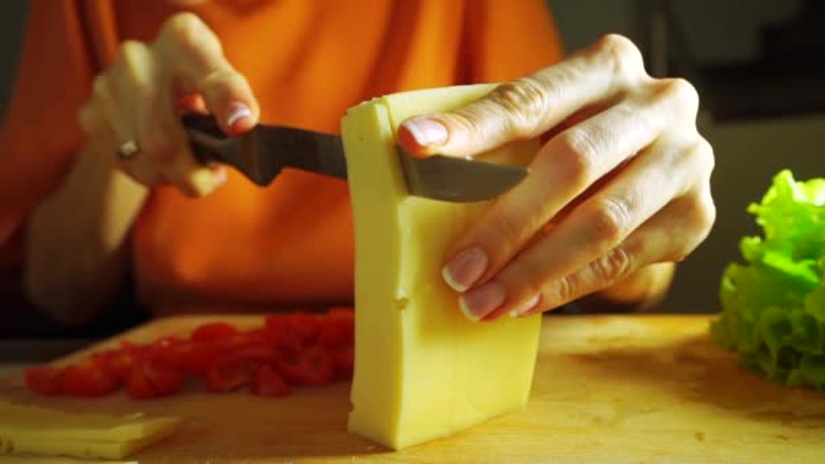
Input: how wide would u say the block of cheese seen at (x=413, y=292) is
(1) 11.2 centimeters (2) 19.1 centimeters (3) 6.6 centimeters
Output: 3
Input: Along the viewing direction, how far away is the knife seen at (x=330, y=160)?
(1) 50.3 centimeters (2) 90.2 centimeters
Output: 1
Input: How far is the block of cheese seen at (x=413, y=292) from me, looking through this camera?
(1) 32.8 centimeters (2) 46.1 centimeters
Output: 2
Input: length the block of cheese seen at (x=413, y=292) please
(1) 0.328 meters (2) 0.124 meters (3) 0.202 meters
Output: 2
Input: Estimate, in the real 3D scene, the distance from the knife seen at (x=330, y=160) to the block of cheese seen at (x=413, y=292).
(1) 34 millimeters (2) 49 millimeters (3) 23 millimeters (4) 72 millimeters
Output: 4
